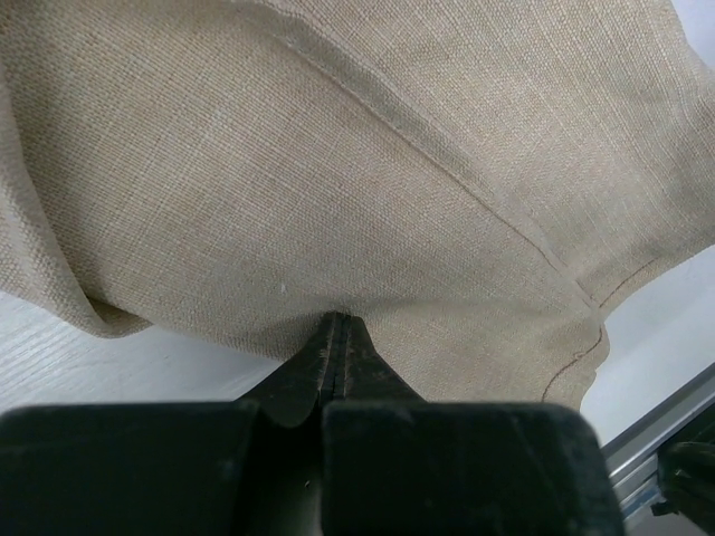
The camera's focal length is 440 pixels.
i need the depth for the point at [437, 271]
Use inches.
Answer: The depth is 6.0 inches.
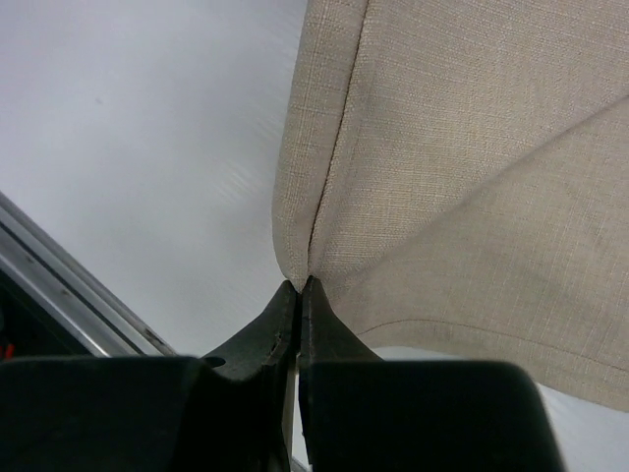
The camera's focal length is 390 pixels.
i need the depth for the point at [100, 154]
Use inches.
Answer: The depth is 10.3 inches.
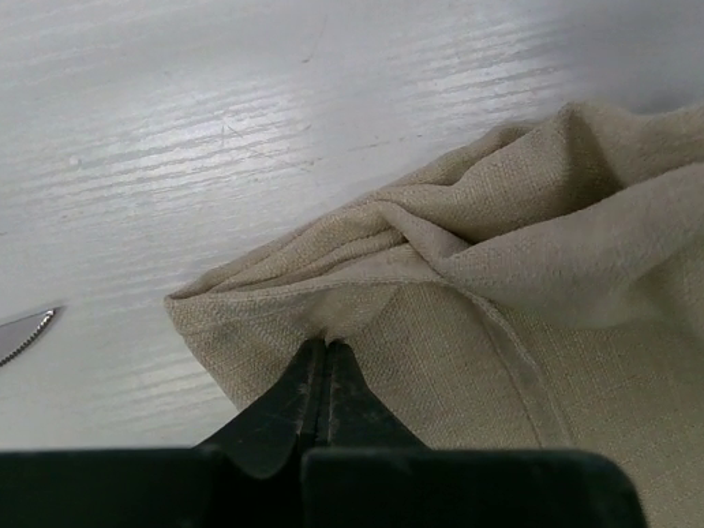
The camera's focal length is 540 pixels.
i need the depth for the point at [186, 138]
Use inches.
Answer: The depth is 5.7 inches.
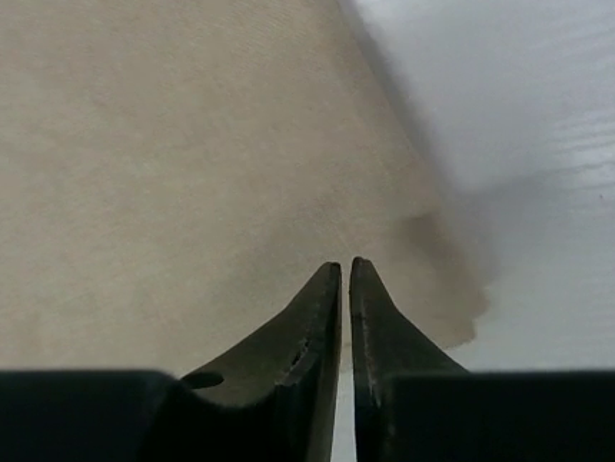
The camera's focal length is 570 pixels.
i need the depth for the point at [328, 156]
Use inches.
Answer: The depth is 6.9 inches.
